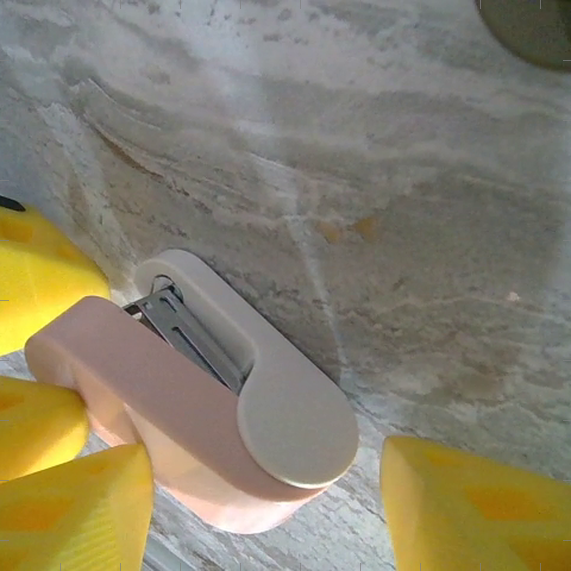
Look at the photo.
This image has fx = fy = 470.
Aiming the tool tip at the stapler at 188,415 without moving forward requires 1.5 cm left and 1.3 cm up.
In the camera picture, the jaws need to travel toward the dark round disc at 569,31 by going up.
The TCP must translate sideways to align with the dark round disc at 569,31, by 3.4 cm right.
